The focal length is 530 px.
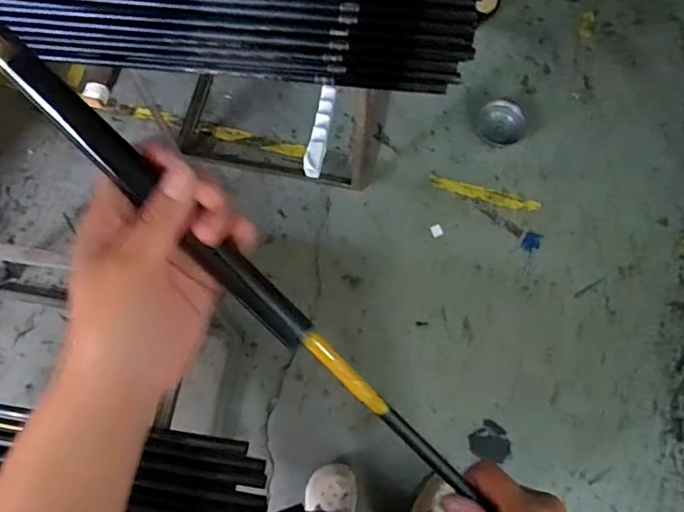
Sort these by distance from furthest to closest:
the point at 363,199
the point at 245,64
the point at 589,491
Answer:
the point at 363,199 → the point at 589,491 → the point at 245,64

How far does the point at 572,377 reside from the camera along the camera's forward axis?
1255 millimetres

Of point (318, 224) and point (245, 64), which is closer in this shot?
point (245, 64)

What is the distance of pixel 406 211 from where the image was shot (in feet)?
4.603

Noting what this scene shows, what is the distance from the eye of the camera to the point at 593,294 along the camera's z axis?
132.2 centimetres

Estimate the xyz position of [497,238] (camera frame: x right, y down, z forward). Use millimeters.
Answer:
(406, -46, 1378)

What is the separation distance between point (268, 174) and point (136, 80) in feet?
1.469

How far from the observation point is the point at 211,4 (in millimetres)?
916

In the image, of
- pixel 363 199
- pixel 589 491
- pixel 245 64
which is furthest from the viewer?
pixel 363 199

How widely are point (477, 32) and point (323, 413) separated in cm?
118.2

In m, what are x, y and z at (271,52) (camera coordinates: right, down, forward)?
(-0.119, -0.347, 0.904)

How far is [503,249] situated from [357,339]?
0.446m

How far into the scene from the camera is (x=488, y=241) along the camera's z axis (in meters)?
1.374

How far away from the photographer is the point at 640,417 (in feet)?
4.014

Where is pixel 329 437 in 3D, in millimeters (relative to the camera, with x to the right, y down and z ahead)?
(-28, 425, 1225)

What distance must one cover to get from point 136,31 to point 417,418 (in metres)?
1.016

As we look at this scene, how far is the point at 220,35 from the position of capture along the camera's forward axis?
0.911 meters

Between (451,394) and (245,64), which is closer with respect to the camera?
(245,64)

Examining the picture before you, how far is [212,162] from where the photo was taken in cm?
140.9

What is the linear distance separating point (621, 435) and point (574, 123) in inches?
32.83

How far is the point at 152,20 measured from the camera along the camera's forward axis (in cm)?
91.7

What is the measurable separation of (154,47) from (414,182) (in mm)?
746

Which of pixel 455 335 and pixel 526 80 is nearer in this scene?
pixel 455 335
